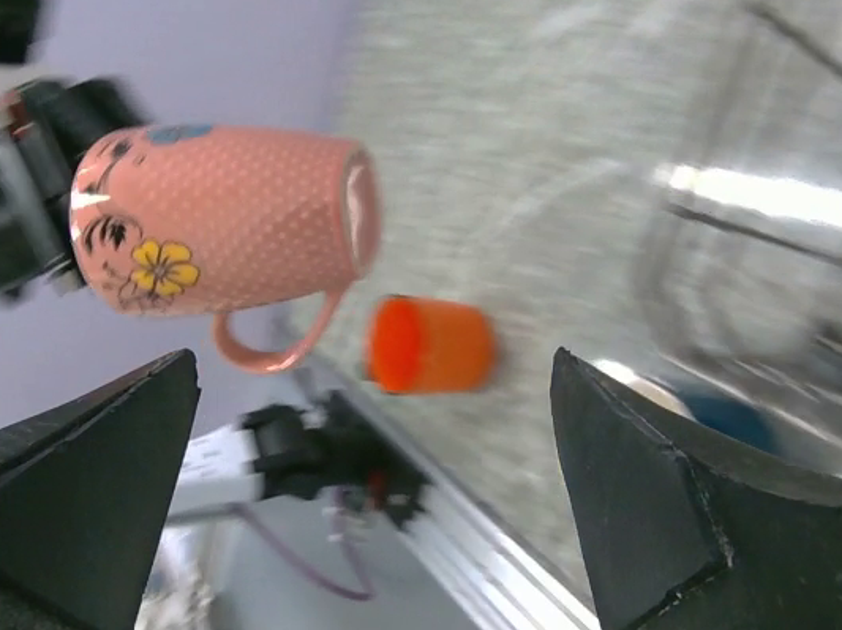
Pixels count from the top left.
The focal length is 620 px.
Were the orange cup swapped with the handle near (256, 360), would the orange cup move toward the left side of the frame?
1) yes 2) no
1)
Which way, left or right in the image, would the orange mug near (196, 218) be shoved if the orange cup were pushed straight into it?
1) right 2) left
2)
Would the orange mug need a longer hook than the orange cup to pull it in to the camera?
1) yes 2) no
2)
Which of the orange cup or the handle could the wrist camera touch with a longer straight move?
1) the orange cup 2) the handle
1)
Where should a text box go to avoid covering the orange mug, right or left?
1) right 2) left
1)
